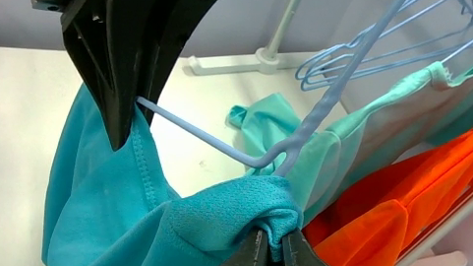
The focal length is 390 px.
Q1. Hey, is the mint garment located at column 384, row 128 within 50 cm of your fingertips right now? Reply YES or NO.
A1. YES

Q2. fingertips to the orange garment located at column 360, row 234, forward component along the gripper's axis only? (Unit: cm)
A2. 10.7 cm

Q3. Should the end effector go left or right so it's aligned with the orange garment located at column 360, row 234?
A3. Right

